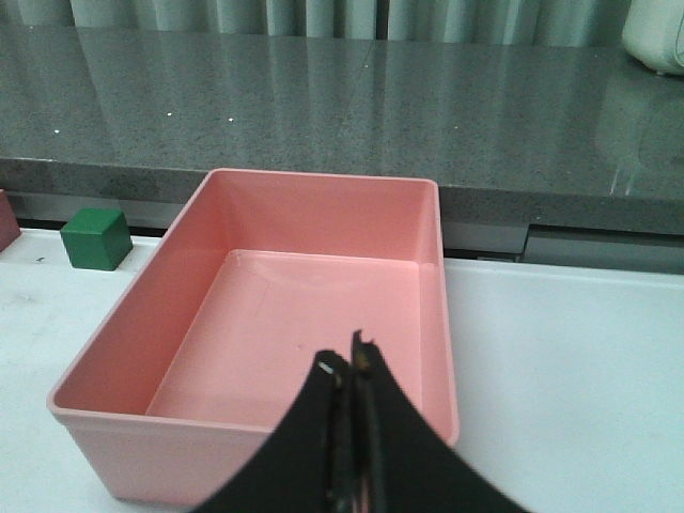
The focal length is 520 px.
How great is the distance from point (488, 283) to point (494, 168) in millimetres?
131

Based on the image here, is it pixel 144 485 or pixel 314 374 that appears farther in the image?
pixel 144 485

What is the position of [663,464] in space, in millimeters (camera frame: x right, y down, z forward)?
(241, 164, 394)

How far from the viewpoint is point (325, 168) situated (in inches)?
23.56

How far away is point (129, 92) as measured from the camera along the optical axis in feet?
2.512

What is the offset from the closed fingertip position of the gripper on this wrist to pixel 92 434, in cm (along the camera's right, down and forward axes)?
(-15.1, 8.3, 20.3)

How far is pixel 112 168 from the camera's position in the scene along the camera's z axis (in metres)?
0.585

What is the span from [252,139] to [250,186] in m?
0.114

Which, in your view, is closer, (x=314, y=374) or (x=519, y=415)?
(x=314, y=374)

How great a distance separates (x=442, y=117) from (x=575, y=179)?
0.702 feet

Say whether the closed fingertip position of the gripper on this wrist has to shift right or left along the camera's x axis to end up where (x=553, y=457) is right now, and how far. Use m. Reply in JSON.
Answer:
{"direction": "right", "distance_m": 0.158}

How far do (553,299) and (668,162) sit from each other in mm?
220

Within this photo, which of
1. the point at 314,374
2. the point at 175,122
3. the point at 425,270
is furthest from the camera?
the point at 175,122

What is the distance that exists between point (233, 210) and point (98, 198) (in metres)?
0.167

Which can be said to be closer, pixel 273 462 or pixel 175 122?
pixel 273 462

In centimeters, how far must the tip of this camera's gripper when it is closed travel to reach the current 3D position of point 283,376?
35.1

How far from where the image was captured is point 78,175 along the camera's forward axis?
0.596m

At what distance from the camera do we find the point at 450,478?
68 mm

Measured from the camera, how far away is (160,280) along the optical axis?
441 millimetres

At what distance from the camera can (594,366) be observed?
47.1 centimetres

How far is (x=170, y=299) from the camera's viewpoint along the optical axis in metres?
0.460

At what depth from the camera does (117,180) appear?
23.35 inches

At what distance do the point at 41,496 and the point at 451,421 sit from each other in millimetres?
293

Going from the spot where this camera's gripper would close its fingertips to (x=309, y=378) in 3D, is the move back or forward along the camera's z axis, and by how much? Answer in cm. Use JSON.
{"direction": "back", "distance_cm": 1.9}

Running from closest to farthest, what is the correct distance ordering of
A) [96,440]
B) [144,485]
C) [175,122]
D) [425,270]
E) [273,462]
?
1. [273,462]
2. [96,440]
3. [144,485]
4. [425,270]
5. [175,122]

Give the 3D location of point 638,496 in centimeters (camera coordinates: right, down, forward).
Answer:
(21.2, 17.8, 37.4)

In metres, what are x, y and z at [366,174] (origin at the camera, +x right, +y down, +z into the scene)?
(0.030, -0.077, 0.584)
